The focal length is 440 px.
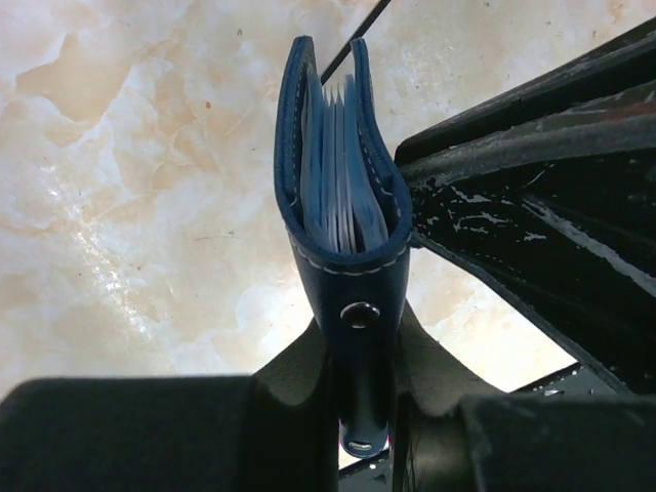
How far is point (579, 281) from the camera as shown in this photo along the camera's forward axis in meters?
0.071

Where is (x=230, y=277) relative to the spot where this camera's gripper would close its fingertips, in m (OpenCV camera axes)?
(-0.062, -0.004, 0.075)

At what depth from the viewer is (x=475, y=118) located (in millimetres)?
92

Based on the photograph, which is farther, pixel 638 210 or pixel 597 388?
pixel 597 388

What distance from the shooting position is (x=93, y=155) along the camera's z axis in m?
0.198

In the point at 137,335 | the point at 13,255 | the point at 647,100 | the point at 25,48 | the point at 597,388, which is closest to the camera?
the point at 647,100

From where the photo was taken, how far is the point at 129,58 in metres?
0.189

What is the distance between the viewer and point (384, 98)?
0.211 meters

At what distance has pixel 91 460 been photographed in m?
0.032

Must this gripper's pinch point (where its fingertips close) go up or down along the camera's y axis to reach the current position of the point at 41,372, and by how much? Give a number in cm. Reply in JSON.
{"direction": "down", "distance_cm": 4.1}

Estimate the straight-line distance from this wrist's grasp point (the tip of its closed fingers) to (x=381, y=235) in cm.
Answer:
7.8

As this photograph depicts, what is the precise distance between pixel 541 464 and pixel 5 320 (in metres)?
0.243

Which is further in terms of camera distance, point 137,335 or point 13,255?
point 137,335

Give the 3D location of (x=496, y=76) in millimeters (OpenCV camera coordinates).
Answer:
(86, -86, 217)

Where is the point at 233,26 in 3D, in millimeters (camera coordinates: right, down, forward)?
(-40, -93, 192)

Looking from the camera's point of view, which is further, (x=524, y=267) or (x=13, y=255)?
(x=13, y=255)

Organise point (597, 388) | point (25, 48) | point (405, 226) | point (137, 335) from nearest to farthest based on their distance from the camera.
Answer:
point (405, 226) → point (25, 48) → point (137, 335) → point (597, 388)

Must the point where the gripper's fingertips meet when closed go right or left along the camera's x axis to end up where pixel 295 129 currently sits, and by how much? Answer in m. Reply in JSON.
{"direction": "left", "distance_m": 0.020}

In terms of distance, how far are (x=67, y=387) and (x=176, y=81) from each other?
0.600 feet

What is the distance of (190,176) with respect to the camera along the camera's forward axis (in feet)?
0.679

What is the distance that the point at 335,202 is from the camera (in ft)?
0.259

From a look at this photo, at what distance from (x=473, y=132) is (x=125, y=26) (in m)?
0.159

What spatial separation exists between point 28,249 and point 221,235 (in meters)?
0.081

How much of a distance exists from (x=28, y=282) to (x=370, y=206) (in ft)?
0.635

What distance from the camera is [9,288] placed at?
0.682 ft

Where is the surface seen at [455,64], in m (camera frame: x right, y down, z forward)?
(0.063, -0.089, 0.211)

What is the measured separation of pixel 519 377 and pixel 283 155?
0.257 m
